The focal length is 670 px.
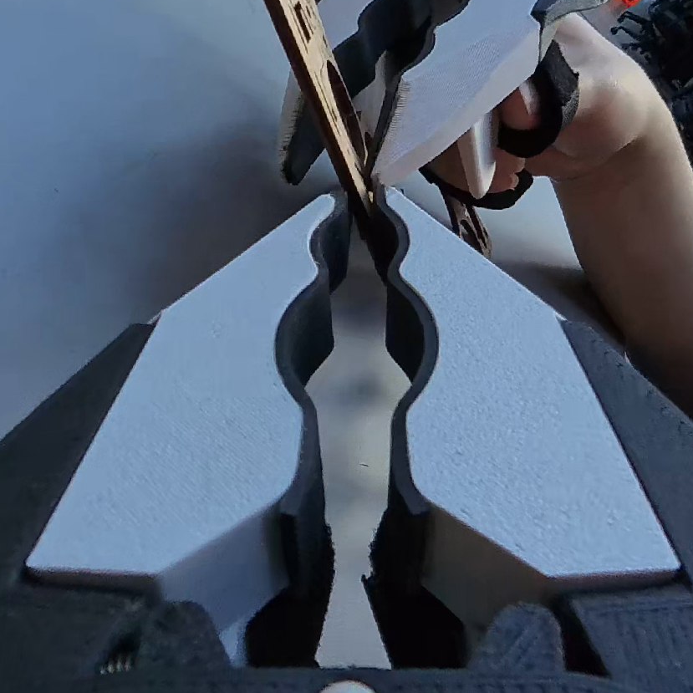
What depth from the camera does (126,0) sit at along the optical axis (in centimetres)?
23.4

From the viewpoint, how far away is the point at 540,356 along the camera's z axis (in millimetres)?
89

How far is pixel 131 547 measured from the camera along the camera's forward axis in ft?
0.233

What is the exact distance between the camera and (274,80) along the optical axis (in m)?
0.272

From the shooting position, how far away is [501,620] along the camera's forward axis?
6.3 cm

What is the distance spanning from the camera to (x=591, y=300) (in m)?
0.363
